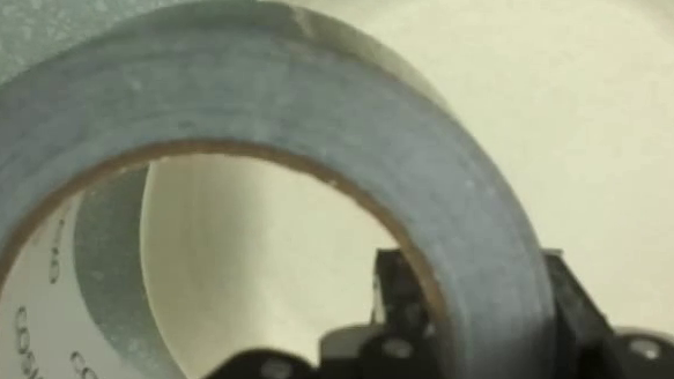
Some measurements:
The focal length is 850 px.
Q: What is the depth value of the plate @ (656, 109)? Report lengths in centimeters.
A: It's 30.8 cm away.
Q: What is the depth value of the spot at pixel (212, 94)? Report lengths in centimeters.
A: It's 13.1 cm away.
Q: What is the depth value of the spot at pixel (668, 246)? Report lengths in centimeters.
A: It's 34.0 cm away.
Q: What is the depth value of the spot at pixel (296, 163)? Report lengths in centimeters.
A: It's 13.5 cm away.
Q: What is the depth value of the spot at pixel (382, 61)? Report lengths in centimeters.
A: It's 14.1 cm away.
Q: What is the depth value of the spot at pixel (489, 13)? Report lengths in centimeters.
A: It's 28.2 cm away.
